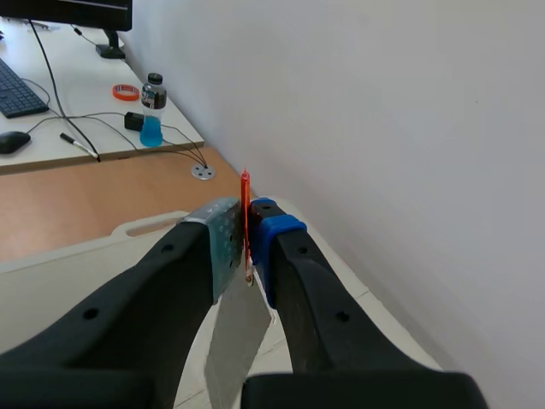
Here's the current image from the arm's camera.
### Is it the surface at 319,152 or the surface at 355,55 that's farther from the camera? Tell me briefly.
The surface at 319,152, I'd say.

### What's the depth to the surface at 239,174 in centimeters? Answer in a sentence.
I'd estimate 109.7 centimeters.

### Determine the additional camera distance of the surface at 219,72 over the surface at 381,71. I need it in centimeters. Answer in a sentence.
The surface at 219,72 is farther by 40.1 centimeters.

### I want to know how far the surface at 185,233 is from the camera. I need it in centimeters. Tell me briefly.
About 9.6 centimeters.

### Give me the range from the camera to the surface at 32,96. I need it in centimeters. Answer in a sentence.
I'd say 104.3 centimeters.

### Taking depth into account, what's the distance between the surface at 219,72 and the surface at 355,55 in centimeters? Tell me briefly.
approx 50.7 centimeters

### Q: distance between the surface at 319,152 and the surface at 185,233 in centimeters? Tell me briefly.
Straight line: 73.2 centimeters.

